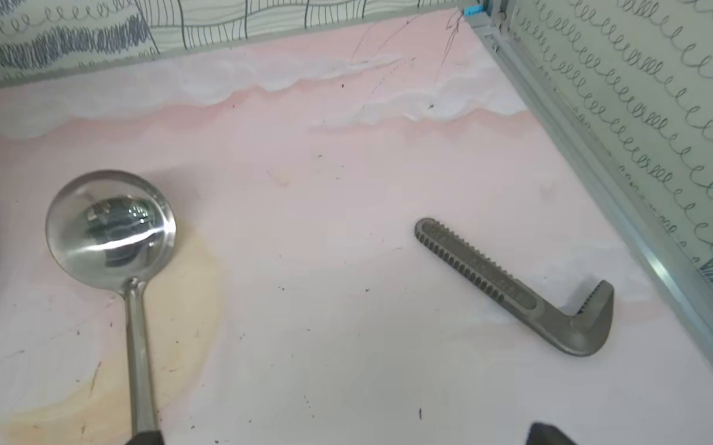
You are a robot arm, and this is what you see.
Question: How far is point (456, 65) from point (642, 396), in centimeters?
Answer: Approximately 28.8 cm.

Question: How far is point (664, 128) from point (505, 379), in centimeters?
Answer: Approximately 24.0 cm.

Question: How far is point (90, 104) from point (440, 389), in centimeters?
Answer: Approximately 38.0 cm.

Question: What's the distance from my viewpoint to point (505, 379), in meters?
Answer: Approximately 0.225 m.

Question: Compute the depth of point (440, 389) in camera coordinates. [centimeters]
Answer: Approximately 22.2 cm.

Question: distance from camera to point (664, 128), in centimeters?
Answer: Approximately 32.0 cm.

